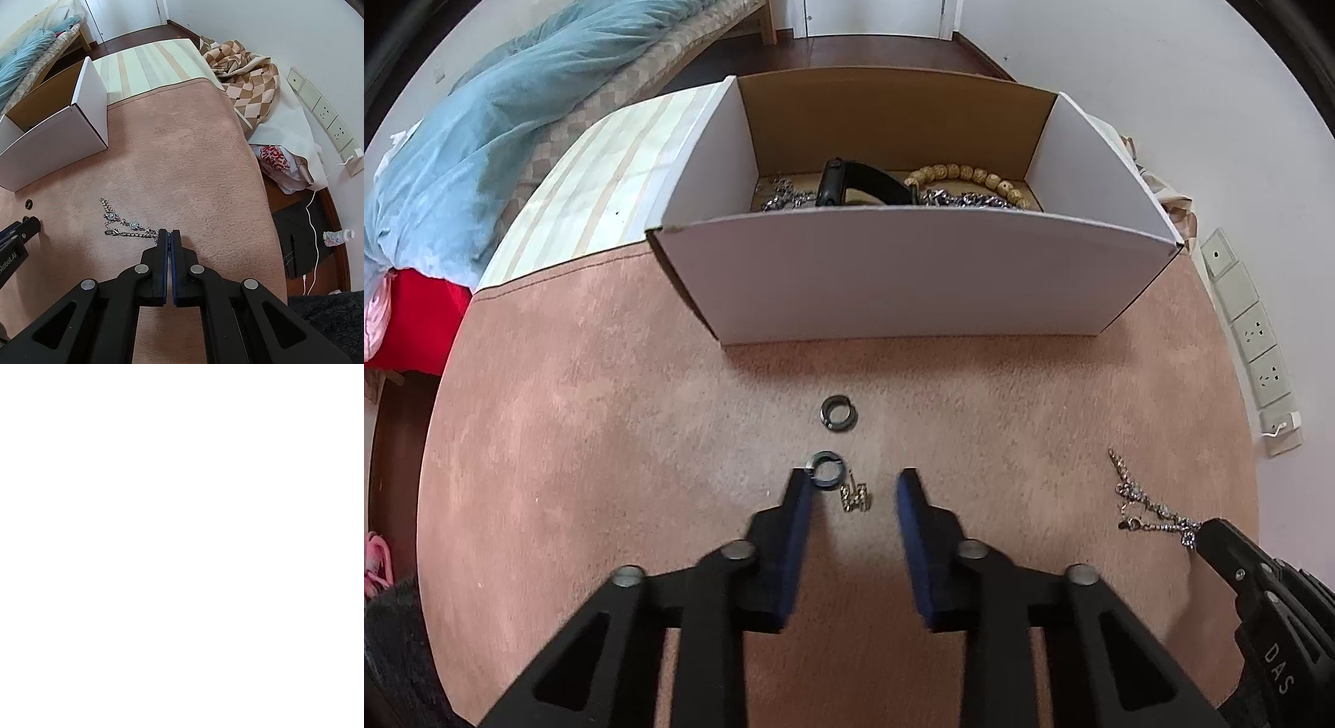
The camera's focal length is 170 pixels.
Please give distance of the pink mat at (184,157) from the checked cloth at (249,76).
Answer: About 60.1cm
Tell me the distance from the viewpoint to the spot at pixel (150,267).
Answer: About 7.6cm
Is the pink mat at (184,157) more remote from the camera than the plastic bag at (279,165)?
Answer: Nope
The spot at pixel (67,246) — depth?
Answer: About 13.3cm
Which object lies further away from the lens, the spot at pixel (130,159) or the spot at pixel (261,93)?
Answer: The spot at pixel (261,93)
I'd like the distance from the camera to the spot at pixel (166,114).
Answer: About 18.6cm
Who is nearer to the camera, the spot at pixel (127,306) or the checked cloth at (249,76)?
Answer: The spot at pixel (127,306)
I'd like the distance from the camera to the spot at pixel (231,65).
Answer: About 54.8cm
